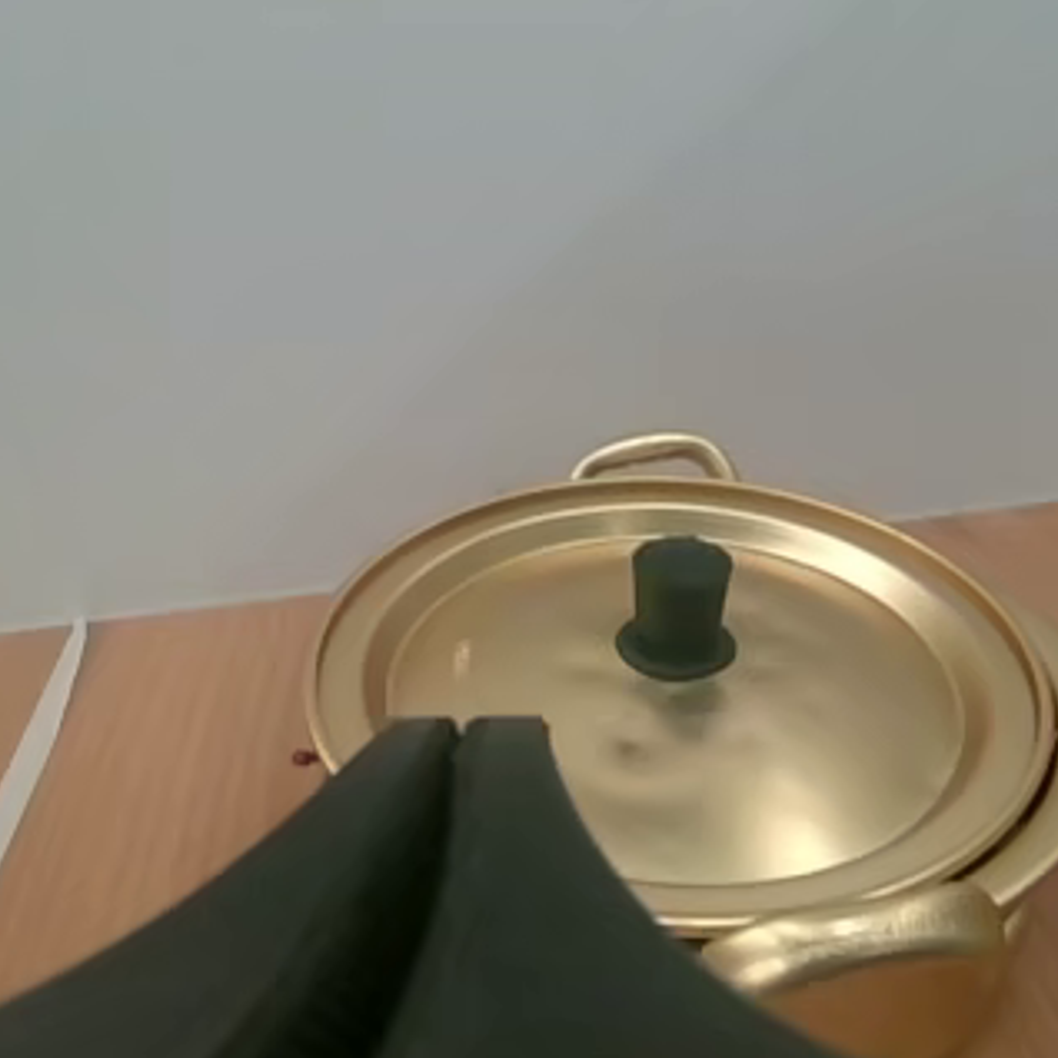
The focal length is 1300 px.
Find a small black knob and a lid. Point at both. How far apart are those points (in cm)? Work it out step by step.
Small black knob: pixel (673, 637), depth: about 28.9 cm
Lid: pixel (800, 716), depth: about 28.2 cm
Offset across the image: about 3.2 cm
Depth offset = 28.9 - 28.2 = 0.7 cm
Distance = sqrt(offset across the image^2 + depth offset^2) = sqrt(3.2^2 + 0.7^2) = 3.3 cm
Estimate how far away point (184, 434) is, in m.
0.47
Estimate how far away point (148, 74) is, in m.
0.41
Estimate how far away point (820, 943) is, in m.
0.20
